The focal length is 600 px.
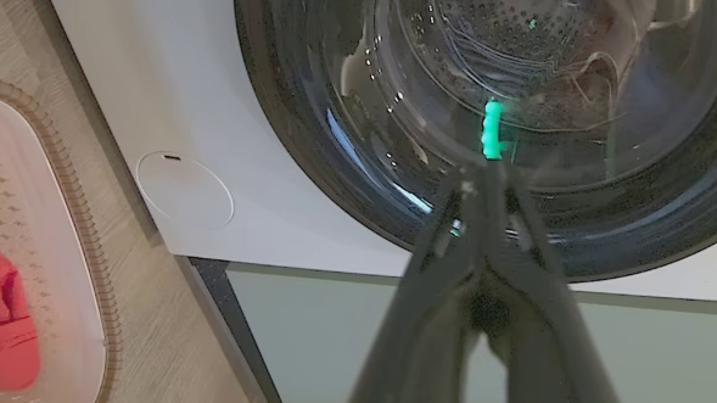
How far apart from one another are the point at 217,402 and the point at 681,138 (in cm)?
80.7

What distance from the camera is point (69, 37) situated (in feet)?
2.015

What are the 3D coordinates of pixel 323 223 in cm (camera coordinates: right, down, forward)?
(-3.5, 2.1, 67.5)

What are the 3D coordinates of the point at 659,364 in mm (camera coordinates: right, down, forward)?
(357, 201, 697)

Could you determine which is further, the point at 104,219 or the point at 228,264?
the point at 228,264

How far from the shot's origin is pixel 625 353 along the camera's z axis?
27.67 inches

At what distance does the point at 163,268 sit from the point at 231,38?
1.318ft

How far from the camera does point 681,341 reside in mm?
658

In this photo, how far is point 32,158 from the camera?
466 millimetres

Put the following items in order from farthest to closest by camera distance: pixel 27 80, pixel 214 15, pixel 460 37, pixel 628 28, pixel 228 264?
pixel 228 264 > pixel 27 80 > pixel 214 15 > pixel 460 37 > pixel 628 28

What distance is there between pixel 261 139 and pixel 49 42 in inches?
8.70

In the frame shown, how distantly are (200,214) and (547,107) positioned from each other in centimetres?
41.6

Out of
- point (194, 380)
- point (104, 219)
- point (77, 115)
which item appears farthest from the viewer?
point (194, 380)

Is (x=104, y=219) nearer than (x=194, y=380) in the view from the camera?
Yes

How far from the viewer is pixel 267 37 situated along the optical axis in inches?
19.35

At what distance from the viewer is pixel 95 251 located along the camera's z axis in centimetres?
50.5

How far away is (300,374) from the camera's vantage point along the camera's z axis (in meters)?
0.958

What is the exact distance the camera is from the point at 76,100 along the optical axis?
670mm

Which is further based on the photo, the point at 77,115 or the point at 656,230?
the point at 77,115

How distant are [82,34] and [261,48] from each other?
0.208 metres

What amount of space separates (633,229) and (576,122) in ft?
0.359

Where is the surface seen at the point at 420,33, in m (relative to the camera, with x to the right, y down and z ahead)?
(0.050, -0.141, 0.495)

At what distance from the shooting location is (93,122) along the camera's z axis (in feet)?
2.294
